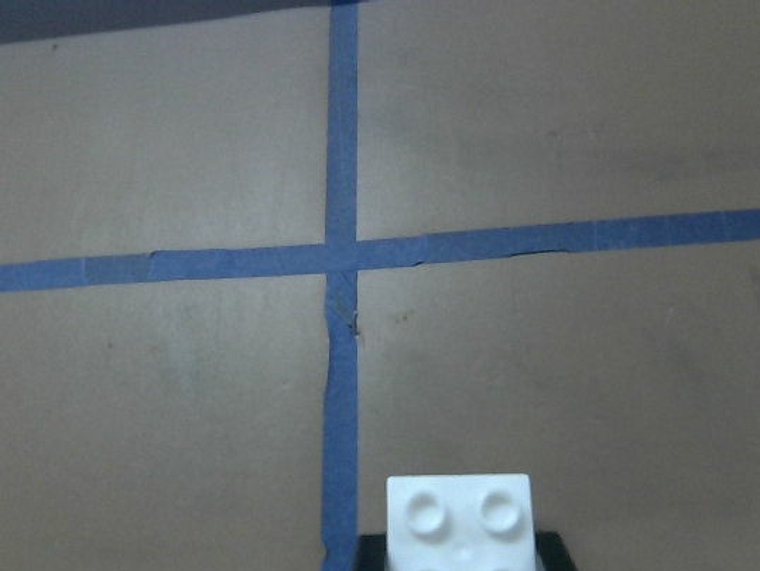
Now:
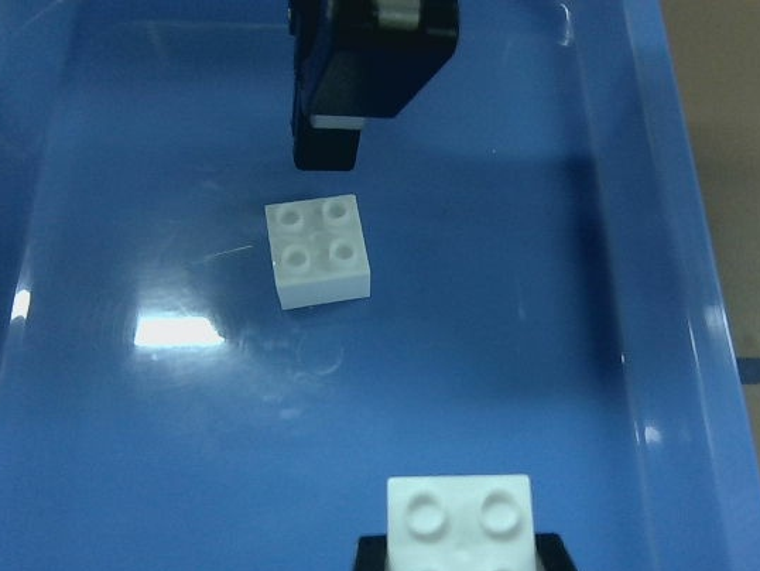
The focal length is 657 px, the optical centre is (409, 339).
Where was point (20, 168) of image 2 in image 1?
out of view
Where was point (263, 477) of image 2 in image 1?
out of view
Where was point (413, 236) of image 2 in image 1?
out of view
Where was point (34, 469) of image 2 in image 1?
out of view
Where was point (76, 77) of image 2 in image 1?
out of view
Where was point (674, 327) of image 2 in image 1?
out of view
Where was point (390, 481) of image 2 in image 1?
moved
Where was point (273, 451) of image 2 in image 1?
out of view
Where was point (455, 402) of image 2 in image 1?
out of view
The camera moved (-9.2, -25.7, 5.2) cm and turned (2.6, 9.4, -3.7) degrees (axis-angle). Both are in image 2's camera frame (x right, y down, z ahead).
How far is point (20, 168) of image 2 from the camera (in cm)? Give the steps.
Same point in image 1: out of view, so can't triangulate
Depth by eye ≈ 24.4 cm
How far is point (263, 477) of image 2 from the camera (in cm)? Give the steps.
Same point in image 1: out of view, so can't triangulate
Depth by eye ≈ 21.4 cm
